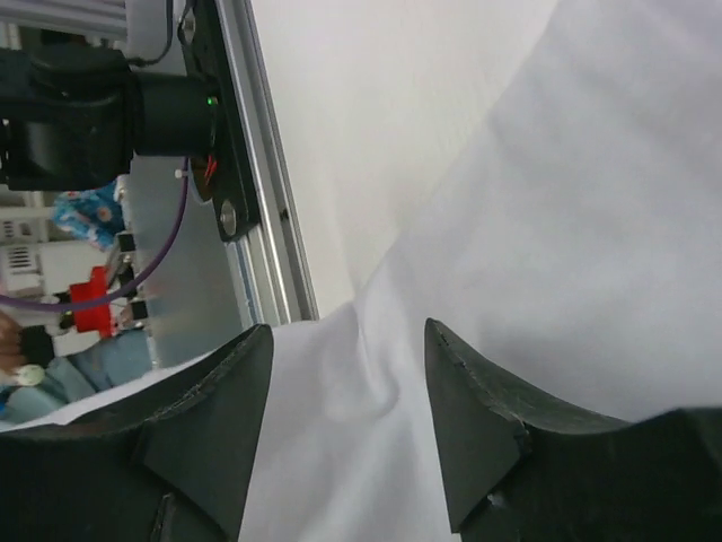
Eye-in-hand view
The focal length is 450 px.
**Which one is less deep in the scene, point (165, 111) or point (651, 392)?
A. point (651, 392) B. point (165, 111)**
A

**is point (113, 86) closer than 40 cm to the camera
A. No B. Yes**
B

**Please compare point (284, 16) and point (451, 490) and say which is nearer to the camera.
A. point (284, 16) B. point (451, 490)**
B

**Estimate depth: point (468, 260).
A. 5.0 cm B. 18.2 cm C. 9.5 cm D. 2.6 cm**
B

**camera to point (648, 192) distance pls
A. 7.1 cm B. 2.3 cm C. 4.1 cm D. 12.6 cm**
D

